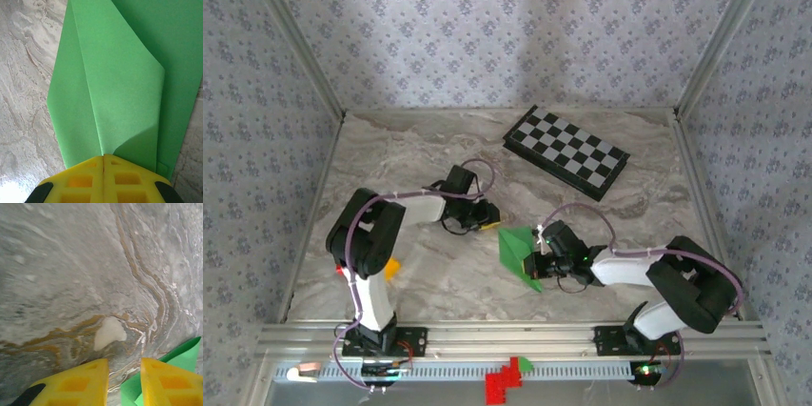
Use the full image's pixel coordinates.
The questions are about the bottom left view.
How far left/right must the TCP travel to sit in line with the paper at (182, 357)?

2.0 in to the right.

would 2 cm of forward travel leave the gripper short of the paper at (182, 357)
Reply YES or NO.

YES.

